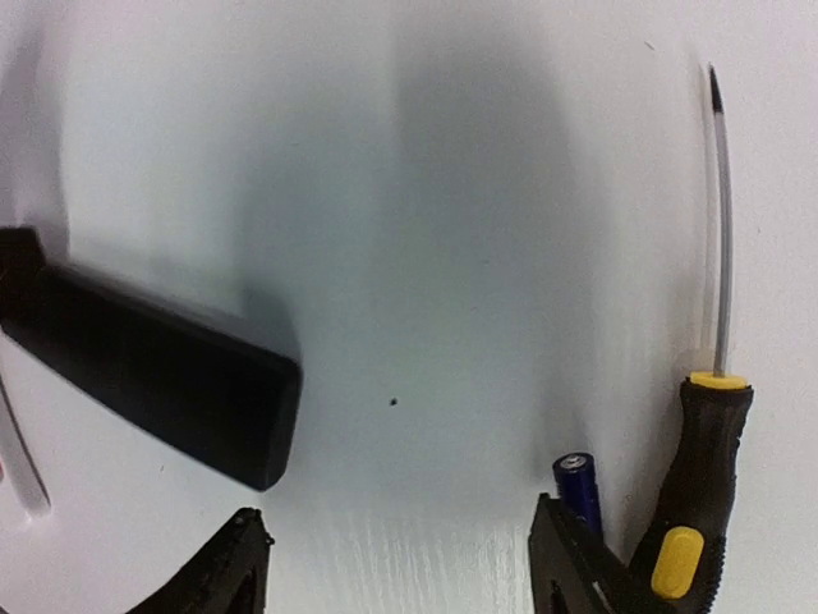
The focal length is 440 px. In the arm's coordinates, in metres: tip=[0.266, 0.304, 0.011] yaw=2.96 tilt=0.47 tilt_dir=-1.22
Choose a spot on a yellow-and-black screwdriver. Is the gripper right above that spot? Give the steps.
Yellow-and-black screwdriver: pixel (701, 512)
Spot straight below the gripper: (413, 498)
Offset right in the image ≈ 0.071 m
Offset up in the image ≈ 0.006 m, ignoring height (the point only appears below the landing spot because of the viewpoint)
Image right, in the arm's axes = (cos(yaw), sin(yaw)) = (cos(2.96), sin(2.96)) = (-0.984, 0.181)
Image up, in the arm's axes = (-sin(yaw), cos(yaw)) = (-0.181, -0.984)
Move = offset right × image right + offset up × image up = 0.071 × (-0.984, 0.181) + 0.006 × (-0.181, -0.984) = (-0.071, 0.007) m
Goal = tip + move = (0.266, 0.304) + (-0.071, 0.007) = (0.195, 0.311) m
Distance to move = √((-0.071)² + 0.007²) = 0.071 m
Lined up (within 0.02 m)? 0.071 ≥ 0.02, so no
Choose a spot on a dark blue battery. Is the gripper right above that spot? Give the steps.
Dark blue battery: pixel (578, 480)
Spot straight below the gripper: (413, 498)
Offset right in the image ≈ 0.042 m
Offset up in the image ≈ 0.012 m
Image right, in the arm's axes = (cos(yaw), sin(yaw)) = (cos(2.96), sin(2.96)) = (-0.984, 0.181)
Image up, in the arm's axes = (-sin(yaw), cos(yaw)) = (-0.181, -0.984)
Move = offset right × image right + offset up × image up = 0.042 × (-0.984, 0.181) + 0.012 × (-0.181, -0.984) = (-0.044, -0.004) m
Goal = tip + move = (0.266, 0.304) + (-0.044, -0.004) = (0.222, 0.300) m
Distance to move = √((-0.044)² + (-0.004)²) = 0.044 m
Lined up (within 0.02 m)? 0.044 ≥ 0.02, so no
